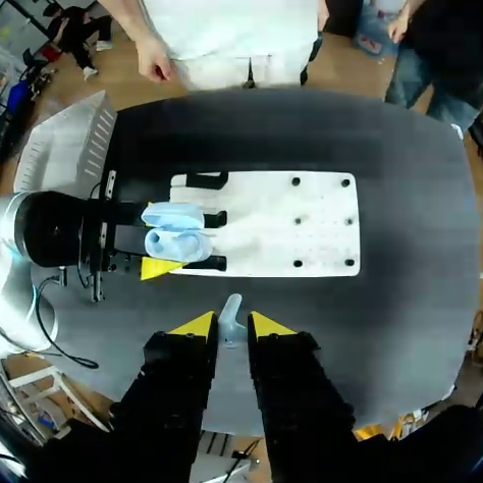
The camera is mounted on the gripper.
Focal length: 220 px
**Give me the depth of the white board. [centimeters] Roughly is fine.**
31

